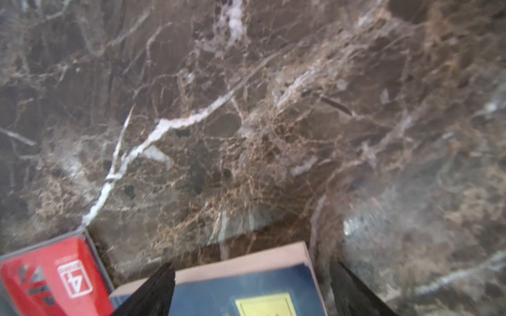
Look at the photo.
Query: distance left right from fingers to the yellow label? Answer in cm. A rough figure will do.
Result: 1 centimetre to the right.
Query: the red box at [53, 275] relative to the jaws, all three axes please
Answer in cm. A rough figure will do.
Result: 13 centimetres to the left, 3 centimetres down, 1 centimetre forward.
Query: in gripper-cam coordinates, is the yellow label an up move or a down move?
Result: Down.
